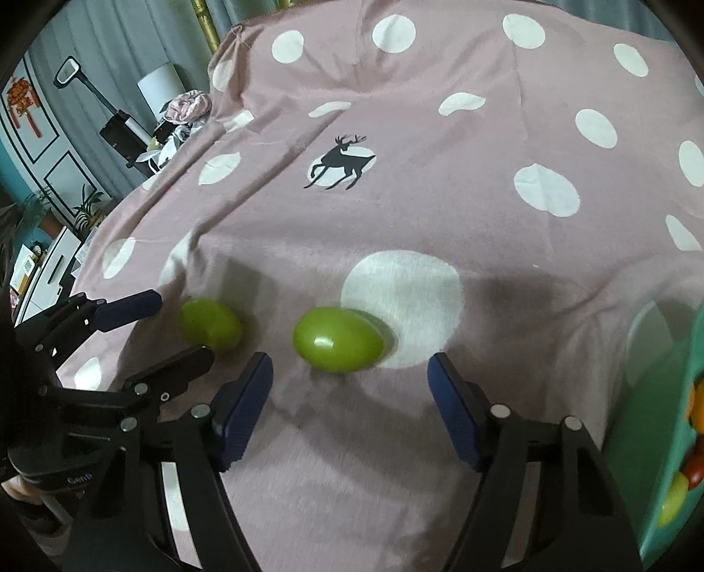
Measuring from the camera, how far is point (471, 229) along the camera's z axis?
174mm

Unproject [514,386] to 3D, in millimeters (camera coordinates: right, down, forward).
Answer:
(77, 47, 107)

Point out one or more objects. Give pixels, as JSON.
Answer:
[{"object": "green container", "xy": [656, 423]}]

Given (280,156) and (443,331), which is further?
(280,156)

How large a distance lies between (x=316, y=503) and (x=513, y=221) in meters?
0.221

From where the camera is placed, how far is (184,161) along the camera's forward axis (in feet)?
1.124

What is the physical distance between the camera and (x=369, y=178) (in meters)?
0.224

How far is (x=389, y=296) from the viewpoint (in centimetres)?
14.3

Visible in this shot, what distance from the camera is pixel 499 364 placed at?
0.115 meters

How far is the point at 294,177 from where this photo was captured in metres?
0.251

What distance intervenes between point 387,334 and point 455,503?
0.099 metres

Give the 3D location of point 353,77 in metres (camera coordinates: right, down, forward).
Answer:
(0.000, -0.336, 0.335)

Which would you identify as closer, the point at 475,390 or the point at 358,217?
the point at 475,390

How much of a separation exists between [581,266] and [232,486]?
0.265m

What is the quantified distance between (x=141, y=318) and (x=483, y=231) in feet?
0.819

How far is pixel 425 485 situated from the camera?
0.100 metres

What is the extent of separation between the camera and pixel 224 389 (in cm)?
8.4

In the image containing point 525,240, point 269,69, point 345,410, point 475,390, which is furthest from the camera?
point 269,69
